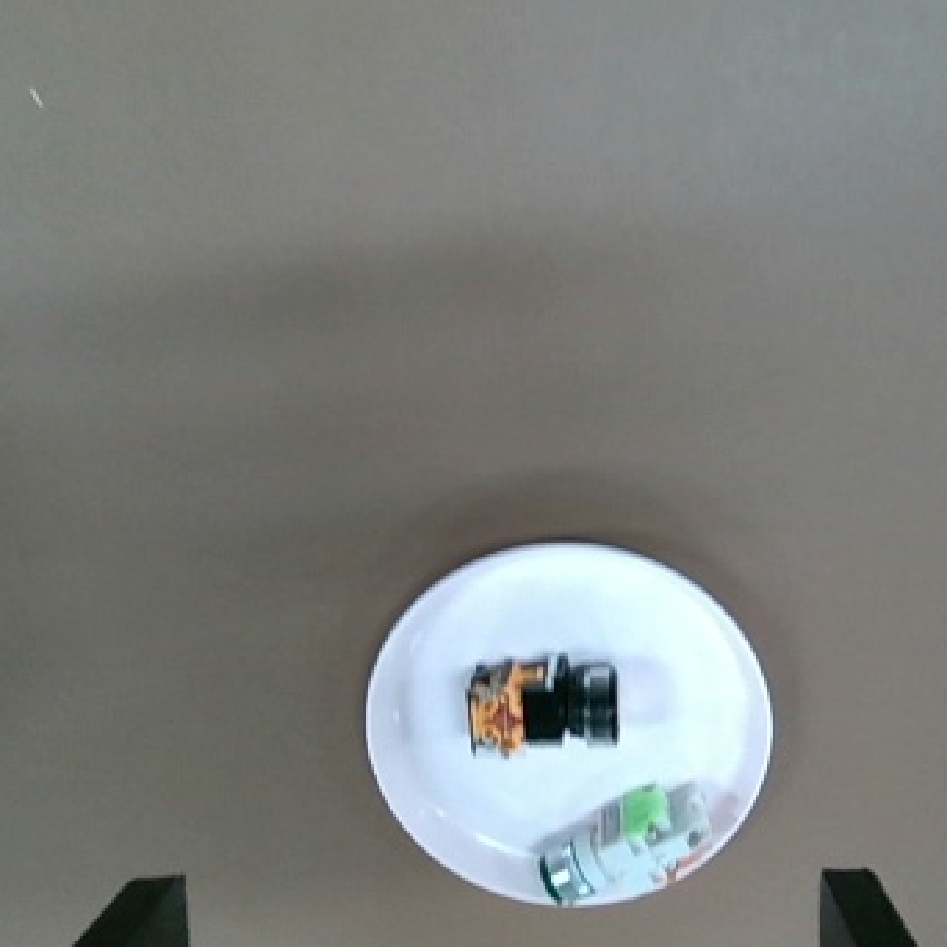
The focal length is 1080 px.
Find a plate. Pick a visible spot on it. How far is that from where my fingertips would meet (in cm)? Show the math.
Where the fingertips would meet: at (502, 892), depth ≈ 16.4 cm
Plate: at (582, 602), depth ≈ 48.0 cm
Forward = object depth − fingertip depth = 48.0 − 16.4 = 31.6 cm
Right of the fingertips ≈ 1.5 cm
Down from the fingertips ≈ -1.5 cm
Distance = √(forward² + right² + down²) = √(31.6² + 1.5² + (-1.5)²) = 31.7 cm
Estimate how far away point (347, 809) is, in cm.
52.2
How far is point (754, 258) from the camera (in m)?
0.437
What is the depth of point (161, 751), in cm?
51.5
